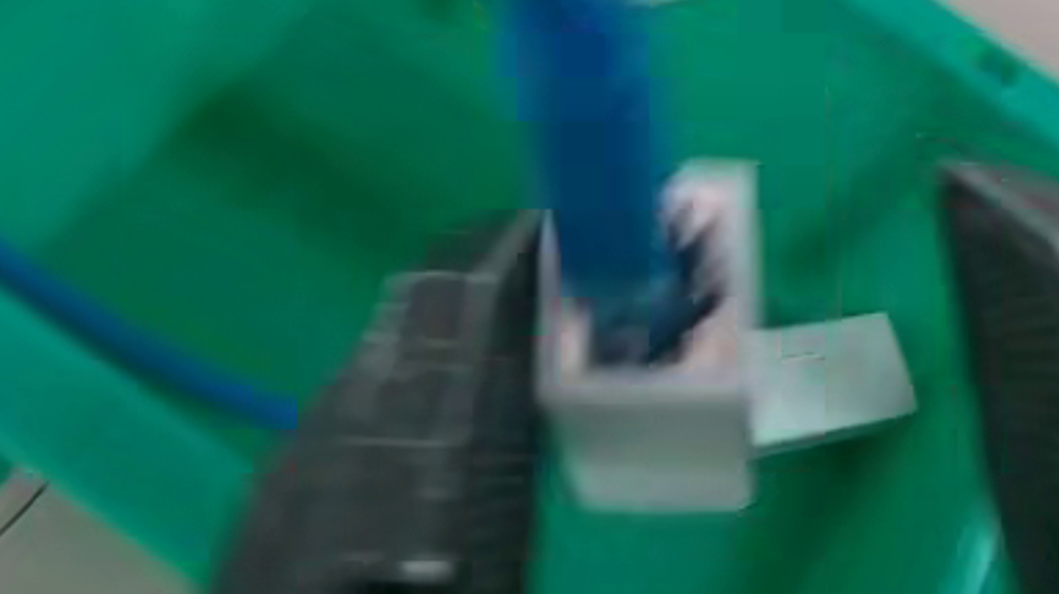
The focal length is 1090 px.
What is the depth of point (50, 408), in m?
0.11
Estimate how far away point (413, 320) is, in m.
0.08
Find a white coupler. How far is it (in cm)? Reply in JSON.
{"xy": [650, 397], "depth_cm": 8.6}
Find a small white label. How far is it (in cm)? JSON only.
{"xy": [829, 380], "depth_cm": 18.8}
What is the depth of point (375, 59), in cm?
21.9
